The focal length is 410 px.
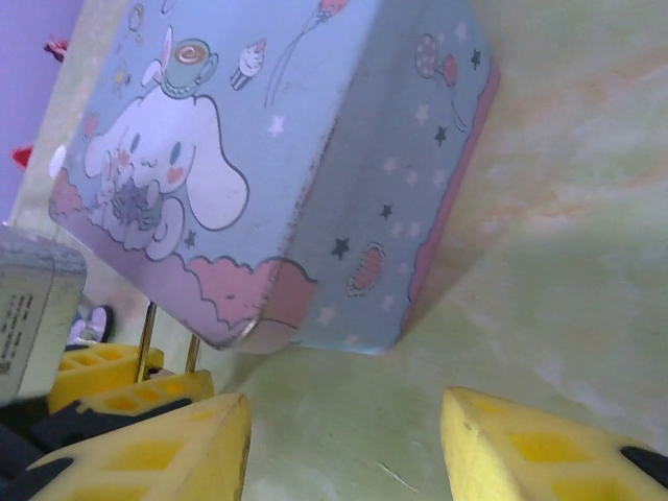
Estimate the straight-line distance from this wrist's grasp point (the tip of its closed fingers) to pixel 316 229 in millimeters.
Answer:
43

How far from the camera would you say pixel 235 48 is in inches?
5.08

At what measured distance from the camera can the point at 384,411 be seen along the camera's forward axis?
0.149 m

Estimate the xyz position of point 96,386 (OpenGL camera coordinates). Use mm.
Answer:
(-98, -55, -163)

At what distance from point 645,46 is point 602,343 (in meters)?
0.094

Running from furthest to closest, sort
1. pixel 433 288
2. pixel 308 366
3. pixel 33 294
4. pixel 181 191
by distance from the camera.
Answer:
pixel 308 366 > pixel 433 288 > pixel 181 191 > pixel 33 294

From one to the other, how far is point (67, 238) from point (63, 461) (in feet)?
1.249

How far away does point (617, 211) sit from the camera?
0.120 m

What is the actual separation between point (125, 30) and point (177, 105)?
0.087 m

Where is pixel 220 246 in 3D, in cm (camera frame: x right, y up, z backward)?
(-3.1, 0.1, -10.8)

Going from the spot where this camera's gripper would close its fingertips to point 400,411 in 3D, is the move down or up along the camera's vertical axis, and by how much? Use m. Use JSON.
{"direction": "down", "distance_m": 0.021}

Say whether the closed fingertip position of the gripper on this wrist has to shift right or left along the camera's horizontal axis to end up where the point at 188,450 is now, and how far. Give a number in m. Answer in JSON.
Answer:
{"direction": "left", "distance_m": 0.026}

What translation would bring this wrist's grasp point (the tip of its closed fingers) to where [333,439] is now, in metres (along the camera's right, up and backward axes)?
(-0.003, -0.038, -0.066)

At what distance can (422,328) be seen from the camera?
148 mm

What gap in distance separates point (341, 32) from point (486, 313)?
97mm

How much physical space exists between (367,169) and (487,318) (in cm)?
6.6

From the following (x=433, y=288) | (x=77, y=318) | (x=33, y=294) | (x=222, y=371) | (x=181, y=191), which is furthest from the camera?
(x=77, y=318)

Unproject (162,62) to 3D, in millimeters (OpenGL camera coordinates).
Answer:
(-69, 75, -159)

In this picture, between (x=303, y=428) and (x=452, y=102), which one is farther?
(x=303, y=428)

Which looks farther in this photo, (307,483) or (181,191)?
(307,483)

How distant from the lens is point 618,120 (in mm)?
126

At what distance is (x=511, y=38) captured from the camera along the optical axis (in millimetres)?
155

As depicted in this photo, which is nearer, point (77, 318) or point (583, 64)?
point (583, 64)

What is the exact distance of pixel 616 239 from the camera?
11.9 centimetres

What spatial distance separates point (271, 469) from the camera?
0.173 metres

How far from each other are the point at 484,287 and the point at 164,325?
7.64 inches

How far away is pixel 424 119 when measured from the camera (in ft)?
0.408
